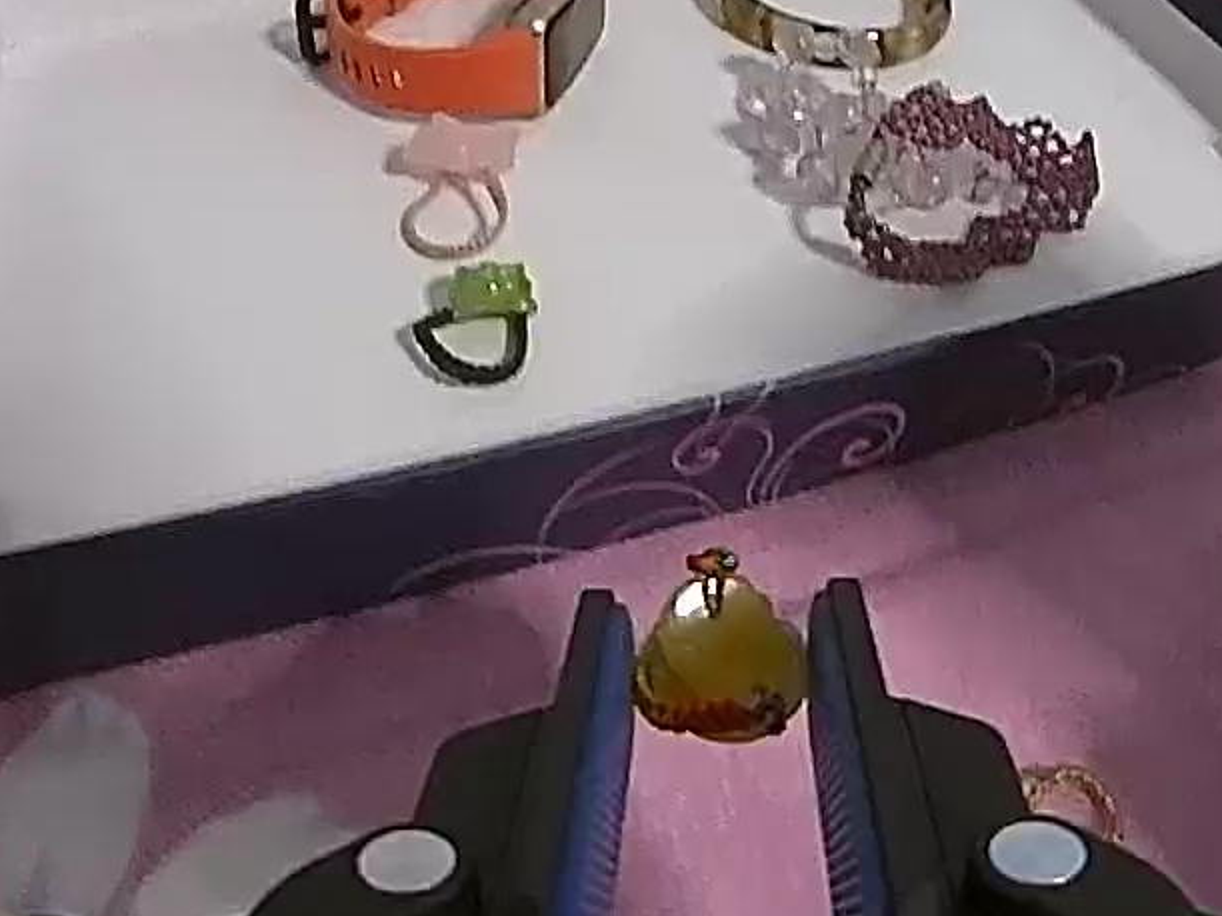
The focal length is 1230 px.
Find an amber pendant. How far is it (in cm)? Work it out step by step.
Pixel: (719, 665)
Edges: (692, 734), (761, 595)
Size in the image = √((761 − 692)² + (734 − 595)²) = 155 px
Actual size ≈ 1.7 cm
Depth = focal length × actual size / size in the image = 1230 × 1.7 / 155 = 13.5 cm
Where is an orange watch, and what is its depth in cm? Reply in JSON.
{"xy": [541, 43], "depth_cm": 24.9}
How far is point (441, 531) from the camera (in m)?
0.168
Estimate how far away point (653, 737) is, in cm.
16.6
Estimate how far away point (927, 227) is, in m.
0.252
